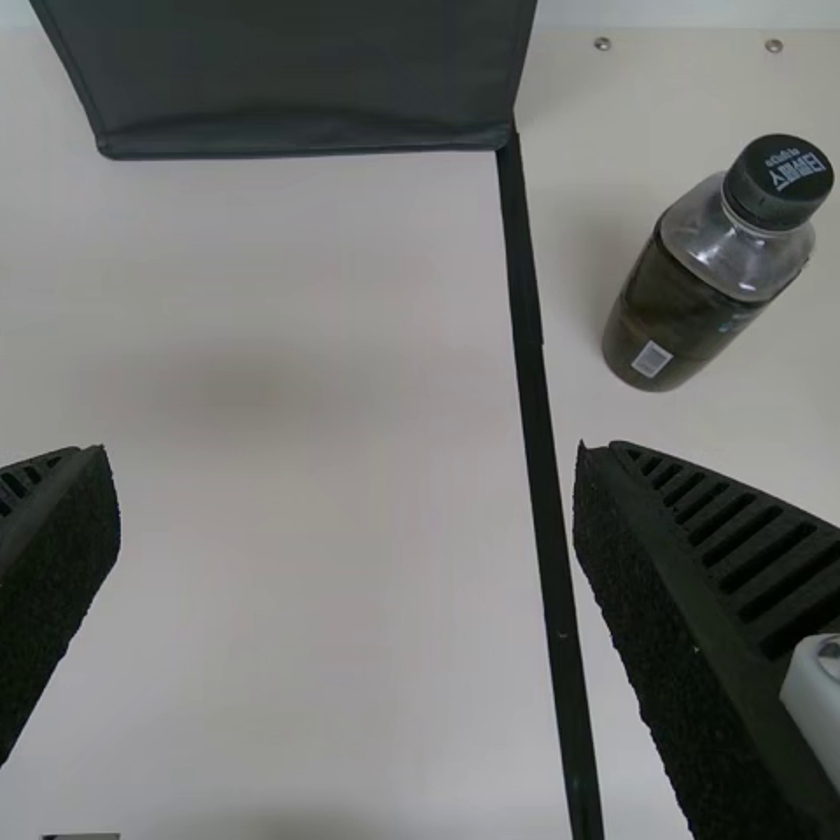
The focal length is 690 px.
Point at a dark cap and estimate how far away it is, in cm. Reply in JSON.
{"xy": [781, 179], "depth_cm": 28.8}
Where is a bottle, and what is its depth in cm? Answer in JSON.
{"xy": [730, 244], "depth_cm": 31.2}
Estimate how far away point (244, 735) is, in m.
0.346
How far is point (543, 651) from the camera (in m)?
0.366
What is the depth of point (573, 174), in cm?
49.4
